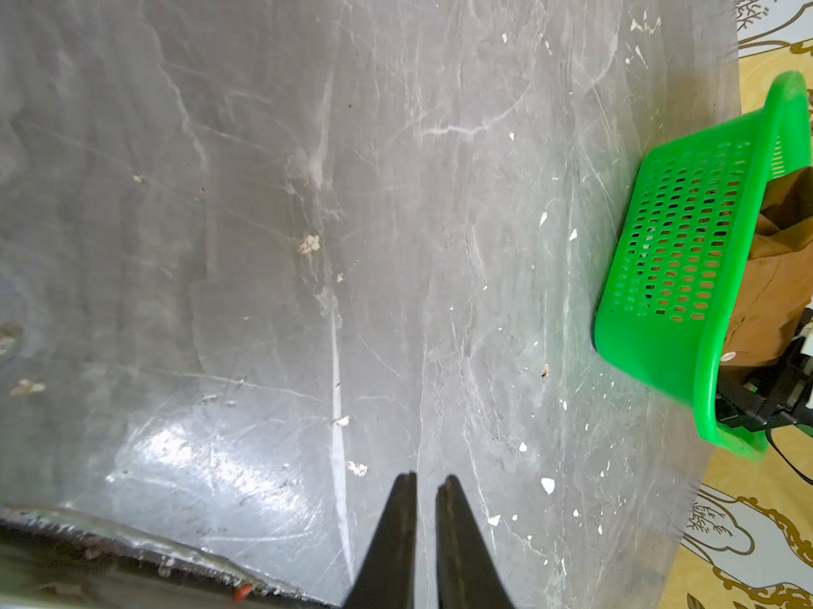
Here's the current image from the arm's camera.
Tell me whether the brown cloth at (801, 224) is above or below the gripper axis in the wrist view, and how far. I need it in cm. up 1.2 centimetres
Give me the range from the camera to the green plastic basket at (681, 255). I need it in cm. about 26.7 centimetres
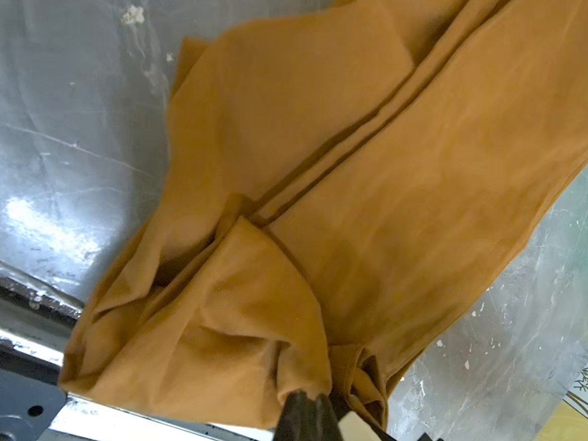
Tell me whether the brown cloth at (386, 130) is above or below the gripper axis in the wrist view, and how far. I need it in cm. up 4.8 centimetres
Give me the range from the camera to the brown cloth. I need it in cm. about 19.4 centimetres
